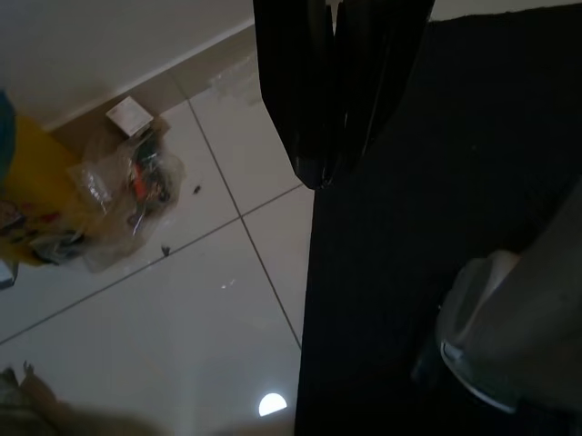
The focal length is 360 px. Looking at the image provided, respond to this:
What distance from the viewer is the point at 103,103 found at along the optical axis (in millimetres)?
792

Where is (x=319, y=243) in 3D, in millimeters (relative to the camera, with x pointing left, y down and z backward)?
(-49, 34, -662)

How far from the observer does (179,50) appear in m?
0.797

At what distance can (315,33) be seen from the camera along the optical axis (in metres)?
0.064

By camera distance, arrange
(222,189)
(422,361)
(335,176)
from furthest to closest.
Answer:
(222,189)
(422,361)
(335,176)

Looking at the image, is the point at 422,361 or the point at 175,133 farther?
the point at 175,133

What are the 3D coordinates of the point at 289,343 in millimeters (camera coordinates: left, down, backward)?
(6, 203, -613)

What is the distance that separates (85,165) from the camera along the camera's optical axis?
69.3 centimetres

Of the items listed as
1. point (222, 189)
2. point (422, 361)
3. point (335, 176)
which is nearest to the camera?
point (335, 176)

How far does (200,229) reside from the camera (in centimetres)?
72.6

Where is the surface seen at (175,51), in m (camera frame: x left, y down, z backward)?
(0.264, -0.393, -0.795)

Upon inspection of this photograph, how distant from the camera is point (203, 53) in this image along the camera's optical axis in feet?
2.687

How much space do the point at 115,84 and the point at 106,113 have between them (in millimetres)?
67

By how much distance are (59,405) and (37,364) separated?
0.107 m

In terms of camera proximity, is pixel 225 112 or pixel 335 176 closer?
pixel 335 176

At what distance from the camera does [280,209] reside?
70.4 cm

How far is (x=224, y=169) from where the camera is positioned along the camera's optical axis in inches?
30.39

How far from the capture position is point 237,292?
66.6 centimetres

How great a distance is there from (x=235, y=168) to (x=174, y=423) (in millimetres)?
495

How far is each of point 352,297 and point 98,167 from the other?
1.816 ft

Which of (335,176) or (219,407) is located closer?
(335,176)

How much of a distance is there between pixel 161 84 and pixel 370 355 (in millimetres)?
742

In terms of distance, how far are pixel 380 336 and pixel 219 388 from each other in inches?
11.36
